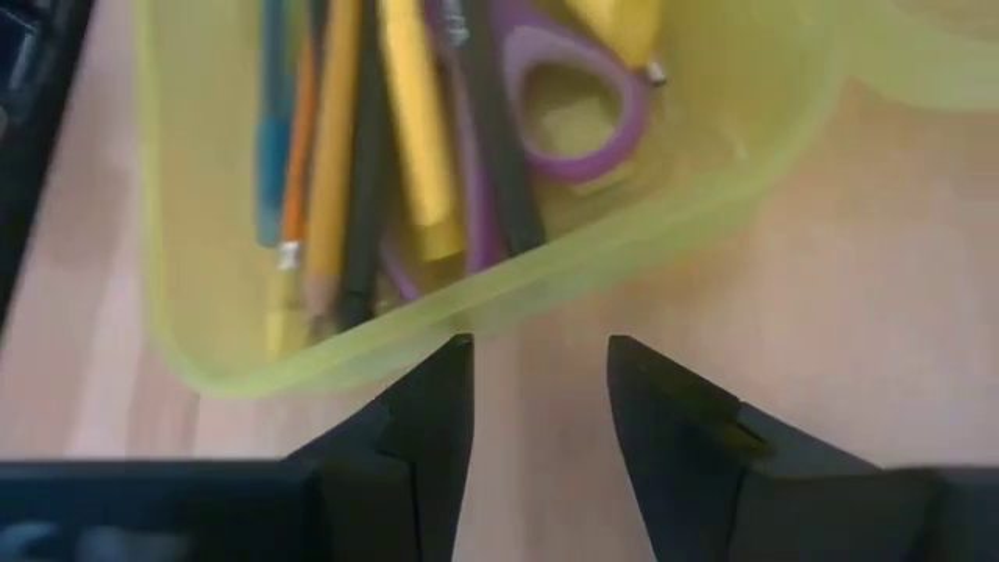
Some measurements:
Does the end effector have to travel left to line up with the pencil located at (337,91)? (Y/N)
Y

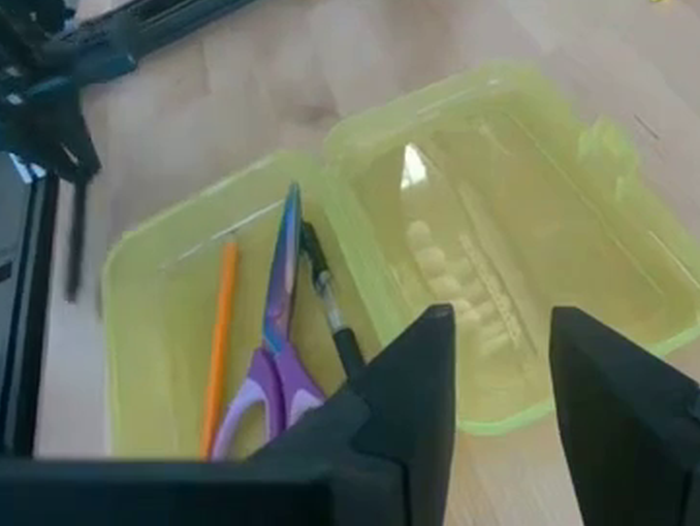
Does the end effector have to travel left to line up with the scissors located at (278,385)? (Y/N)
Y

